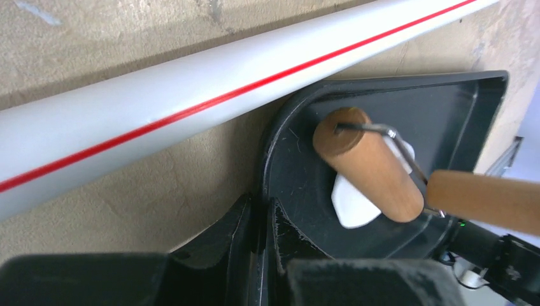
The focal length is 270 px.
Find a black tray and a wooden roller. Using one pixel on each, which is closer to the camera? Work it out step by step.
Black tray: pixel (439, 108), depth ≈ 25.3 cm
Wooden roller: pixel (355, 151), depth ≈ 13.0 cm
Depths: 13.0 < 25.3
Closer: wooden roller
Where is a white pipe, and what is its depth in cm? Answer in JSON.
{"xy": [79, 133], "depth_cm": 6.7}
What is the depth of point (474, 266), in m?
0.434
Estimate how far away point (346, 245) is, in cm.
23.1
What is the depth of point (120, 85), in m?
0.076
